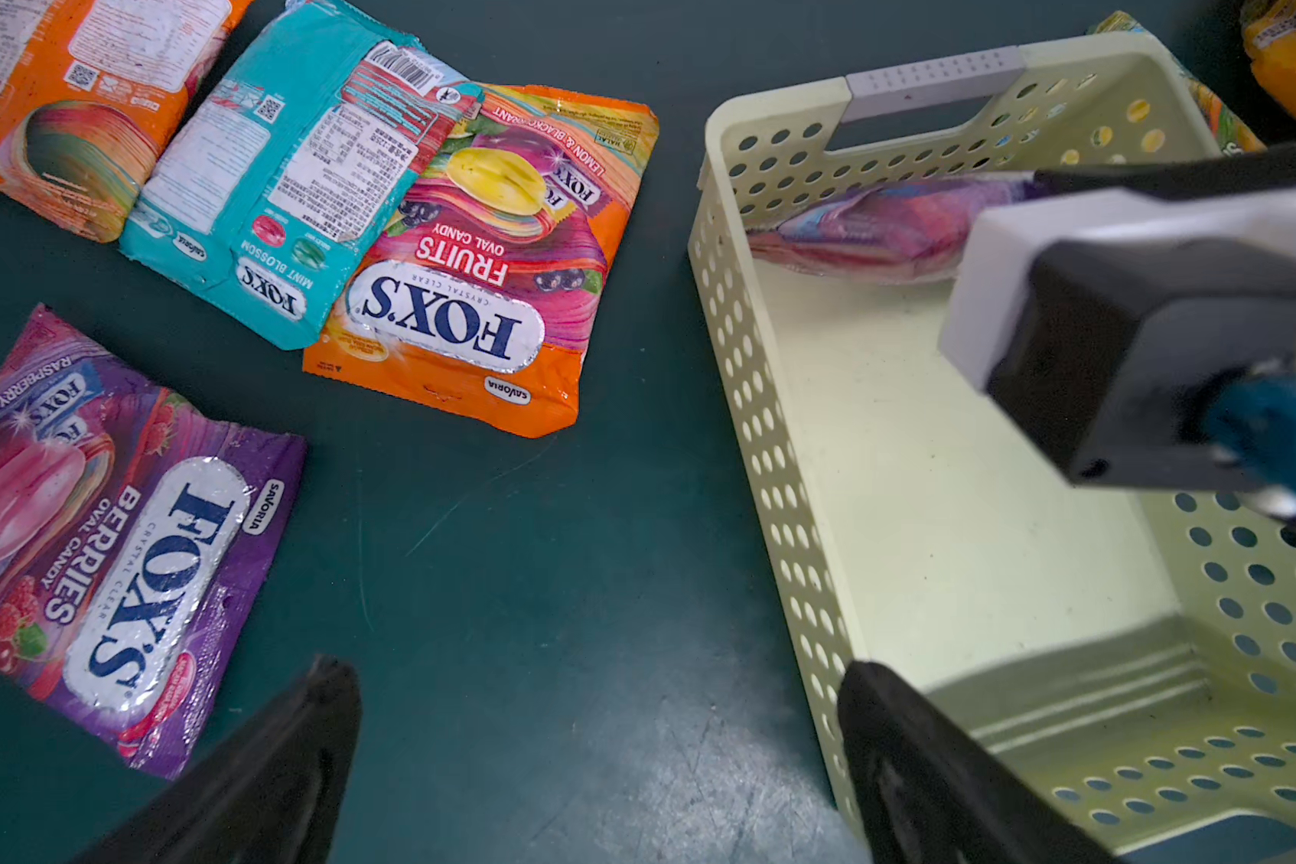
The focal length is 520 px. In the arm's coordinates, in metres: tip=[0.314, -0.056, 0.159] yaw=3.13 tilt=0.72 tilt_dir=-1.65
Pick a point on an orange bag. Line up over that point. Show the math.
Orange bag: at (70, 76)
Spot straight below the gripper: (583, 599)
Error right in the image ≈ -0.263 m
Error up in the image ≈ 0.242 m
Image right, in the arm's axes = (cos(yaw), sin(yaw)) = (cos(3.13), sin(3.13)) = (-1.000, 0.012)
Image up, in the arm's axes = (-sin(yaw), cos(yaw)) = (-0.012, -1.000)
Move = error right * image right + error up * image up = -0.263 * (-1.000, 0.012) + 0.242 * (-0.012, -1.000) = (0.260, -0.245) m
Goal = tip + move = (0.314, -0.056) + (0.260, -0.245) = (0.574, -0.301) m
Length of the move = sqrt(0.260^2 + (-0.245)^2) = 0.357 m
Lined up before moving (within 0.02 m)? 0.357 >= 0.02, so no
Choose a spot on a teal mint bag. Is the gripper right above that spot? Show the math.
Teal mint bag: at (287, 170)
Spot straight below the gripper: (583, 599)
Error right in the image ≈ -0.144 m
Error up in the image ≈ 0.188 m
Image right, in the arm's axes = (cos(yaw), sin(yaw)) = (cos(3.13), sin(3.13)) = (-1.000, 0.012)
Image up, in the arm's axes = (-sin(yaw), cos(yaw)) = (-0.012, -1.000)
Move = error right * image right + error up * image up = -0.144 * (-1.000, 0.012) + 0.188 * (-0.012, -1.000) = (0.142, -0.190) m
Goal = tip + move = (0.314, -0.056) + (0.142, -0.190) = (0.456, -0.246) m
Length of the move = sqrt(0.142^2 + (-0.190)^2) = 0.237 m
Lined up (within 0.02 m)? 0.237 >= 0.02, so no
